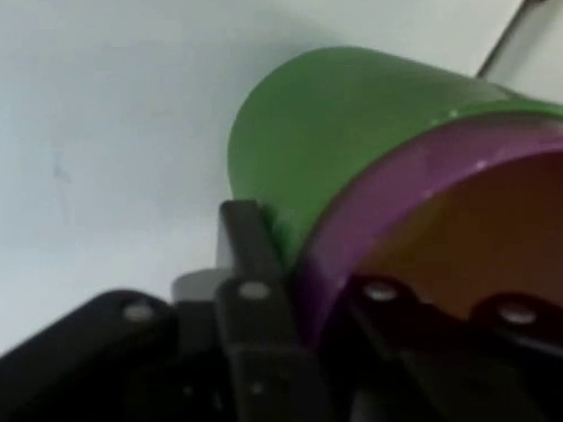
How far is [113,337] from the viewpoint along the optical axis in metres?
0.112

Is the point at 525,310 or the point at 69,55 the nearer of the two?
the point at 525,310

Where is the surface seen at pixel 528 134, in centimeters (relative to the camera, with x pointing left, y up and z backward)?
(-3.8, 1.2, -14.1)

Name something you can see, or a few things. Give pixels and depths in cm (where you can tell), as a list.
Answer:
- purple cup (560, 243)
- green cup (345, 114): 16.9 cm

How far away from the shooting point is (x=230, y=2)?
224mm

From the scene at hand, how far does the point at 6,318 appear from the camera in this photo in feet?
0.971

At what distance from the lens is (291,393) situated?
0.098 meters

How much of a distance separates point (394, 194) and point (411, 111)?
2.4cm

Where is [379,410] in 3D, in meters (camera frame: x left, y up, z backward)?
(-0.012, -0.026, -0.115)

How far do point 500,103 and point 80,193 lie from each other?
150mm

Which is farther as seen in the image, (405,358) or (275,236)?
(275,236)

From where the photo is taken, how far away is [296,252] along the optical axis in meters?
0.150

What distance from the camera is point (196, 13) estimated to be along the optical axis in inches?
8.88

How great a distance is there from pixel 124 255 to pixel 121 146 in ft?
0.143

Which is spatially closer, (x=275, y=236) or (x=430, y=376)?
(x=430, y=376)

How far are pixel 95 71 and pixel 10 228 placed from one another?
0.070 metres

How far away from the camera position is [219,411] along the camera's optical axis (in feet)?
0.401

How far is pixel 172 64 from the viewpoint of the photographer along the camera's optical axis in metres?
0.234
